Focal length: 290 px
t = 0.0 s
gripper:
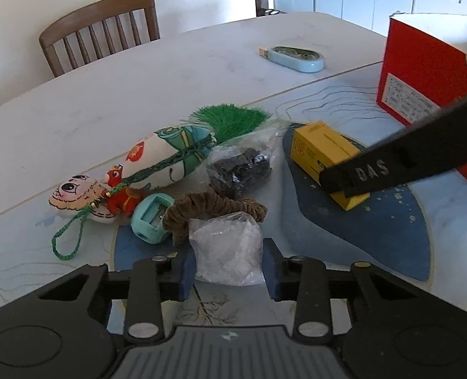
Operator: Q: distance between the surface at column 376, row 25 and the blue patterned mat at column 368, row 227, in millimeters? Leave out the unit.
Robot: 2300
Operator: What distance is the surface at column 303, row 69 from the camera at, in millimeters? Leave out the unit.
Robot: 357
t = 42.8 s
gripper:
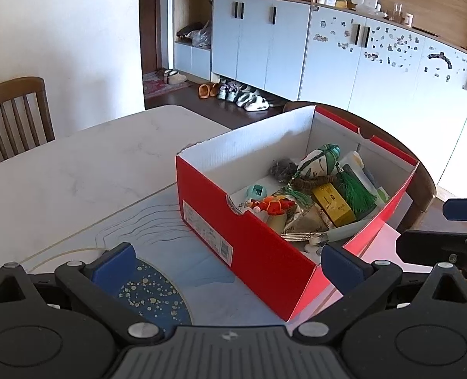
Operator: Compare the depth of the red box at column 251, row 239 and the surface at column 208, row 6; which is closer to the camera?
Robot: red box at column 251, row 239
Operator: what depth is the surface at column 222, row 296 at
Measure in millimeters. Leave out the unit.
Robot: 317
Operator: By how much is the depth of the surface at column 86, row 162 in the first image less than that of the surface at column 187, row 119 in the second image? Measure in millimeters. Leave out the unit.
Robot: 369
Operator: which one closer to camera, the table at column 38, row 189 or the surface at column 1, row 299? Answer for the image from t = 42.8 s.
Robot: surface at column 1, row 299
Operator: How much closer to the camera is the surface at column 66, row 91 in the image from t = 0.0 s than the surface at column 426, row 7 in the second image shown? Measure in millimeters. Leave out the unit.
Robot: 972
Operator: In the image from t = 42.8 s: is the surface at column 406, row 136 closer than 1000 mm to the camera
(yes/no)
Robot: no
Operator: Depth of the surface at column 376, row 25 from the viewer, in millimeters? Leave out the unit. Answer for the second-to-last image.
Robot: 1797
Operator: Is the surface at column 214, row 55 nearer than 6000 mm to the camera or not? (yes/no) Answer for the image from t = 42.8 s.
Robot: yes
